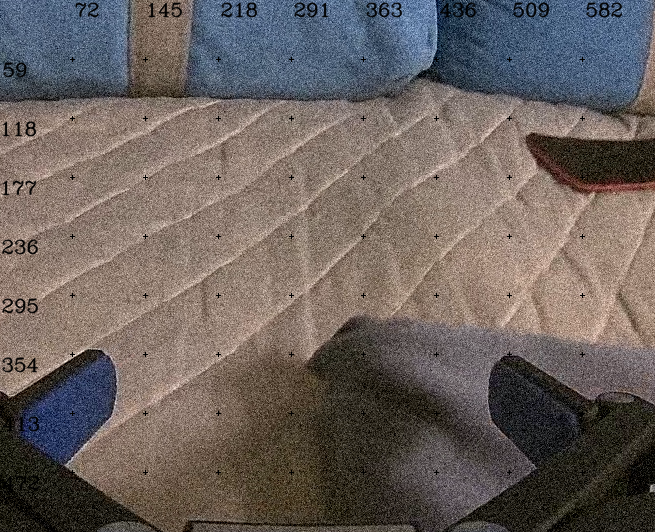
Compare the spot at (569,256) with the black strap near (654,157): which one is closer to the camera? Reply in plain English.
Of the spot at (569,256) and the black strap near (654,157), the camera is closer to the spot at (569,256).

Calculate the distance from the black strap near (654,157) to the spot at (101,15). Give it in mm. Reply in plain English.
The distance from the black strap near (654,157) to the spot at (101,15) is 403 millimetres.

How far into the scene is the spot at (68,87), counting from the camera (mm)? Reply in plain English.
Along the camera's viewing axis, the spot at (68,87) is 376 millimetres out.

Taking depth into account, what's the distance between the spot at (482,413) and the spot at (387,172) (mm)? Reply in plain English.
In the real scene, the spot at (482,413) and the spot at (387,172) are separated by 206 millimetres, point to point.

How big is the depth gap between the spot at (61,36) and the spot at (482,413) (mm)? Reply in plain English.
The offset in depth of the spot at (61,36) relative to the spot at (482,413) is 183 millimetres.

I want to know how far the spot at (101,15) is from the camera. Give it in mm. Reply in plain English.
Along the camera's viewing axis, the spot at (101,15) is 343 millimetres out.

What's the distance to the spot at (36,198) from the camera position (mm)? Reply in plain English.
The spot at (36,198) is at a depth of 312 millimetres.

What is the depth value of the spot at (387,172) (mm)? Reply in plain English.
The spot at (387,172) sits 343 millimetres from the camera.

